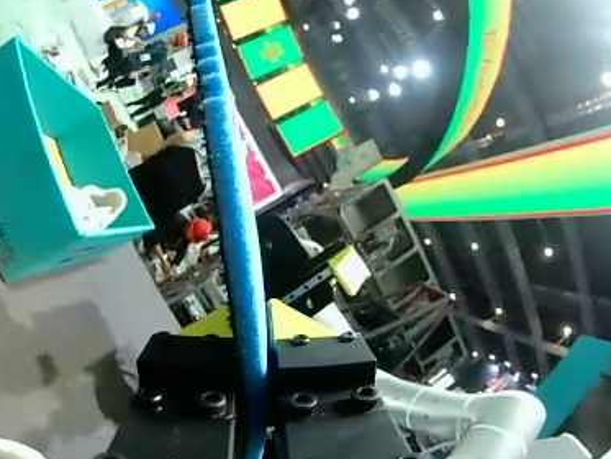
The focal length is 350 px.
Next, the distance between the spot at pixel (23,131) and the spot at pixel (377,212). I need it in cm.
247.2 cm.

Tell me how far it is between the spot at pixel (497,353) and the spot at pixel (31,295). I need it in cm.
852.2 cm.

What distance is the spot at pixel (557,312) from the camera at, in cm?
512.7 cm.

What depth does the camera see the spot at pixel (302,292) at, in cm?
31.6 cm.

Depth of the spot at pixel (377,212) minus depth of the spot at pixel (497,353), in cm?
-418.1 cm.

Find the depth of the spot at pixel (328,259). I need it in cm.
32.4 cm.

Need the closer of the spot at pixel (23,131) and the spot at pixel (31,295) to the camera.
The spot at pixel (23,131).

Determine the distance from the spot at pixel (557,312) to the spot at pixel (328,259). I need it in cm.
694.7 cm.

